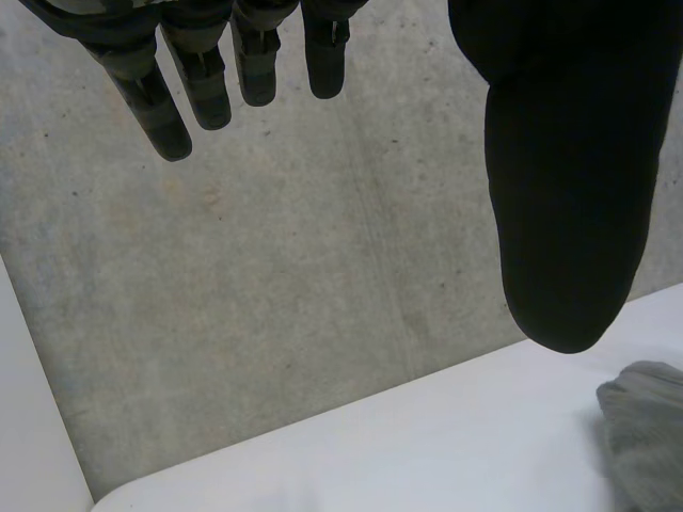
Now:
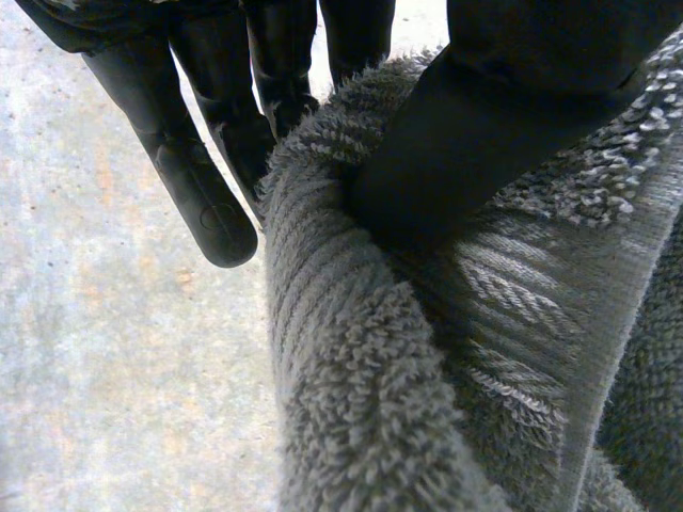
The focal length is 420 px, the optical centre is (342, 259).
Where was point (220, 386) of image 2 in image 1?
[259, 302]
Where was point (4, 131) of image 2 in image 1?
[1, 52]
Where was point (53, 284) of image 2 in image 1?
[82, 213]
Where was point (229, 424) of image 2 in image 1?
[273, 337]
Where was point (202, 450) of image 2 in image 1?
[249, 364]
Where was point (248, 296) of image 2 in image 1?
[277, 211]
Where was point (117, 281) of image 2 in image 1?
[145, 206]
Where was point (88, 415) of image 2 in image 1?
[137, 338]
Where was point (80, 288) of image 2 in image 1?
[109, 216]
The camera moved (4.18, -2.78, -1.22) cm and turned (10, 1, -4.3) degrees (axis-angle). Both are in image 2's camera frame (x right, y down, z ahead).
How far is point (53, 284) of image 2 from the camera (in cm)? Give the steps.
Same point in image 1: (82, 213)
Lens distortion: small
With the camera's turn undone = (82, 213) rotated by (-10, -1, 4.3) degrees = (75, 267)
Shift in x = 75 - 53 = 22 px
Pixels from centre = 75 - 342 = -267 px
Depth = (focal length * move right - pixels from centre * move ahead) / shift = (420 * 4.18 - (-267) * (-1.22)) / 22 = (1755.6 - 325.74) / 22 = 1429.86 / 22 = 65.0 cm
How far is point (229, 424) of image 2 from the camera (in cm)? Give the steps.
Same point in image 1: (273, 337)
Lens distortion: small
With the camera's turn undone = (273, 337) rotated by (-10, -1, 4.3) degrees = (253, 410)
Shift in x = 253 - 229 = 24 px
Pixels from centre = 253 - 342 = -89 px
Depth = (focal length * move right - pixels from centre * move ahead) / shift = (420 * 4.18 - (-89) * (-1.22)) / 24 = (1755.6 - 108.58) / 24 = 1647.02 / 24 = 68.6 cm
